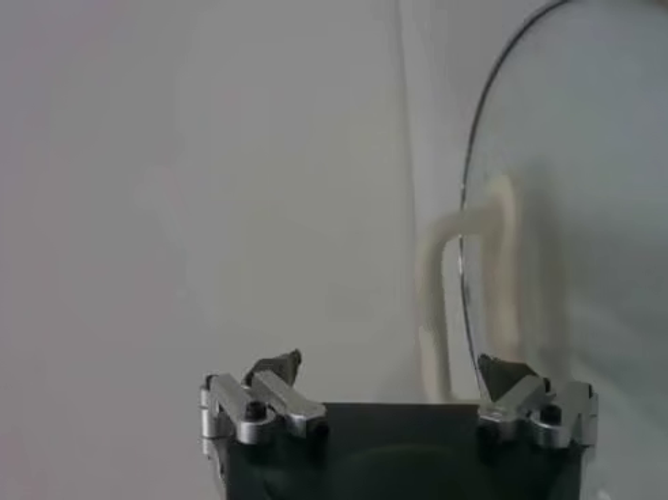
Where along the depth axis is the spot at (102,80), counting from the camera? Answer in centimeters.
57.8 cm or so.
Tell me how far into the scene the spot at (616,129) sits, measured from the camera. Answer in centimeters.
16.6 cm or so.
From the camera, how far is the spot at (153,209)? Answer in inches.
Close to 23.6 in.
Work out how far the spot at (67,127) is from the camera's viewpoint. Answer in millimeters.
Roughly 587 mm from the viewpoint.
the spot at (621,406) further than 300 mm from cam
no
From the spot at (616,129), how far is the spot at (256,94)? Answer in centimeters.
My estimate is 48.2 cm.
